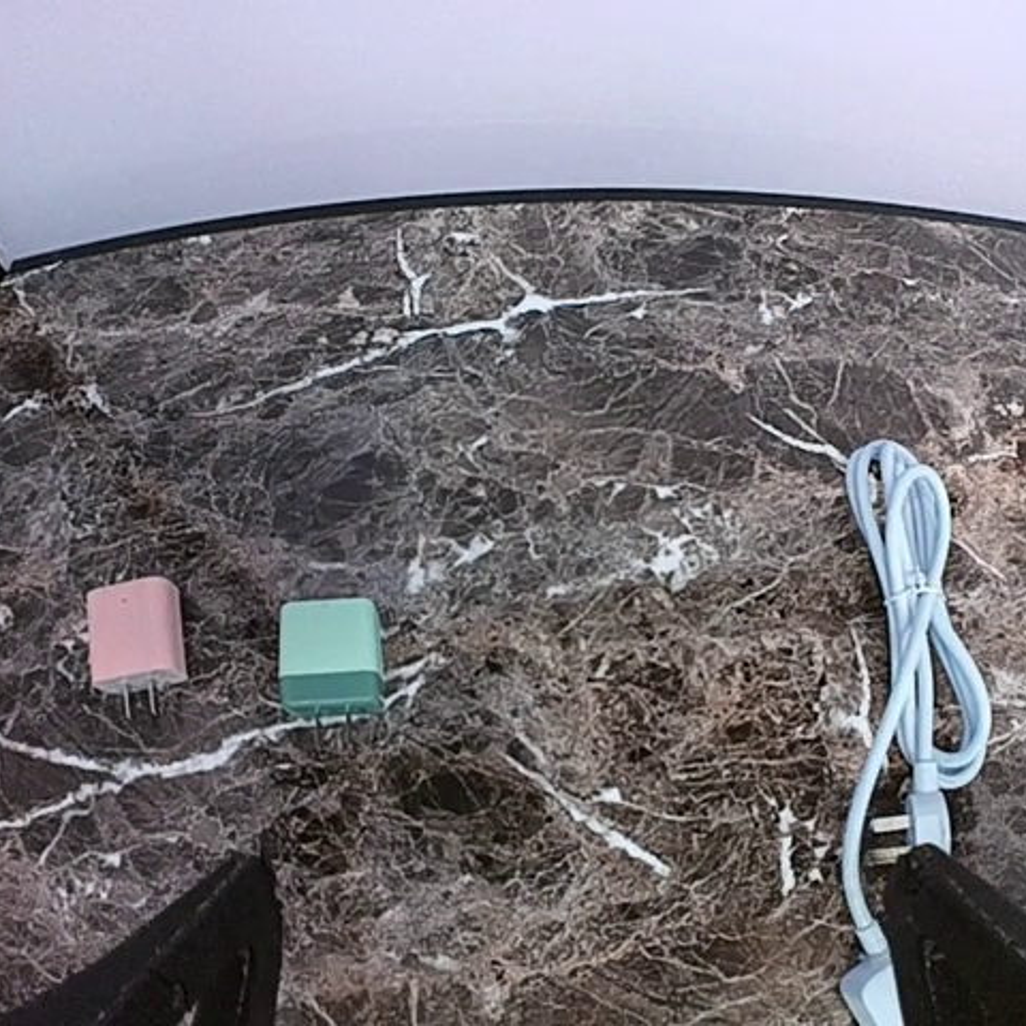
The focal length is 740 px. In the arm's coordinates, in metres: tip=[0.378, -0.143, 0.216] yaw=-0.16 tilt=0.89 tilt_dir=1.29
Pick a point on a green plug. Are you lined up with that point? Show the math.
Green plug: pixel (330, 635)
Where the gripper would land if lowered vertically: (517, 871)
Gap right in the picture ≈ -0.078 m
Gap up in the picture ≈ 0.090 m
Picture right, in the arm's axes = (cos(yaw), sin(yaw)) = (cos(-0.16), sin(-0.16)) = (0.987, -0.159)
Picture up, in the arm's axes = (-sin(yaw), cos(yaw)) = (0.159, 0.987)
Move = gap right · picture right + gap up · picture up = -0.078 · (0.987, -0.159) + 0.090 · (0.159, 0.987) = (-0.063, 0.101) m
Goal = tip + move = (0.378, -0.143) + (-0.063, 0.101) = (0.315, -0.042) m
Length of the move = √((-0.063)² + 0.101²) = 0.119 m
Lined up (within 0.02 m)? 0.119 ≥ 0.02, so no
